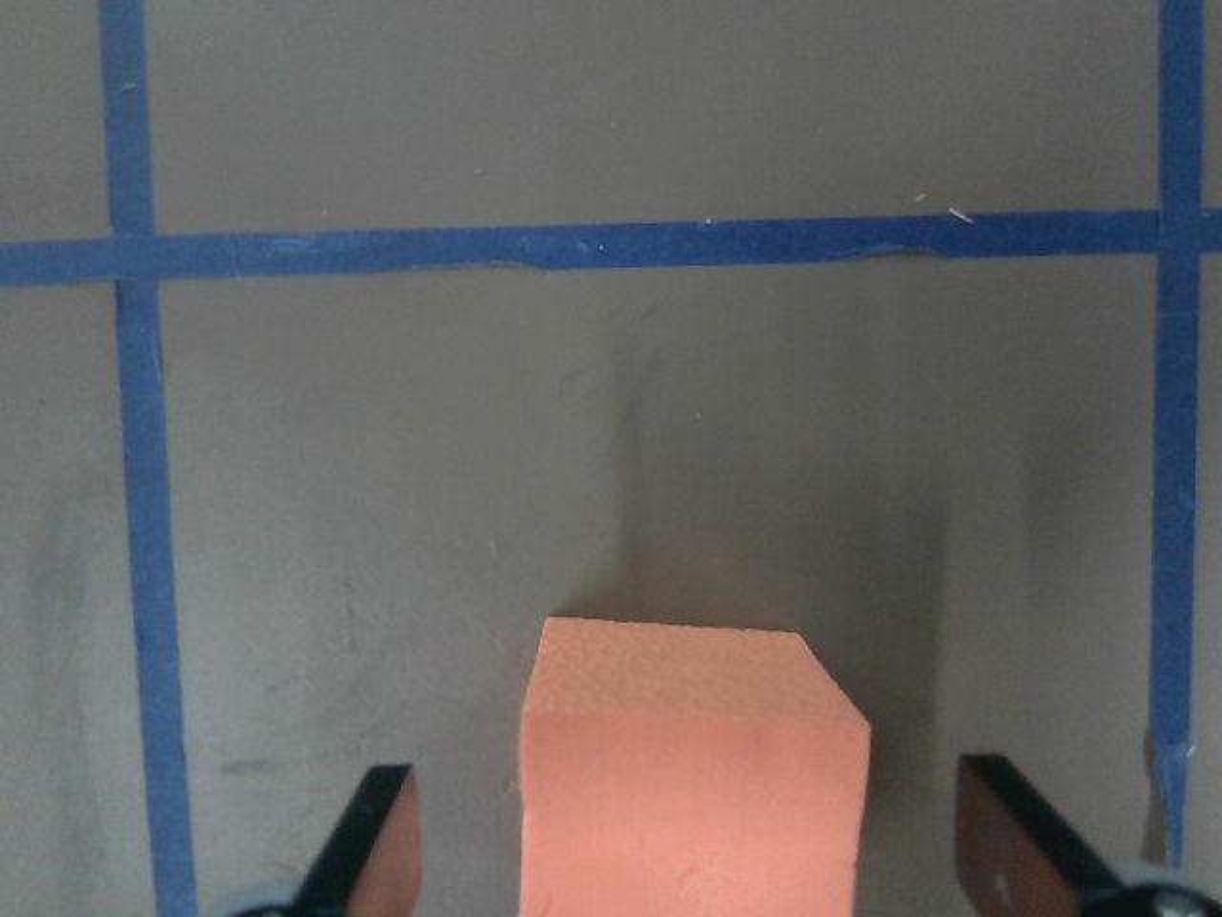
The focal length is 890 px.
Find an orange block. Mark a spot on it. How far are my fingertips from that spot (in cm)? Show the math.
Where the fingertips would meet: pixel (680, 781), depth ≈ 16.0 cm
Orange block: pixel (697, 755), depth ≈ 14.9 cm
Forward = object depth − fingertip depth = 14.9 − 16.0 = -1.1 cm
Right of the fingertips ≈ 0.2 cm
Down from the fingertips ≈ -0.8 cm
Total distance = √(forward² + right² + down²) = √((-1.1)² + 0.2² + (-0.8)²) = 1.4 cm
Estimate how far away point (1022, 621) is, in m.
0.205
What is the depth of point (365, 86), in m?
0.194
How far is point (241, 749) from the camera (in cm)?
20.9
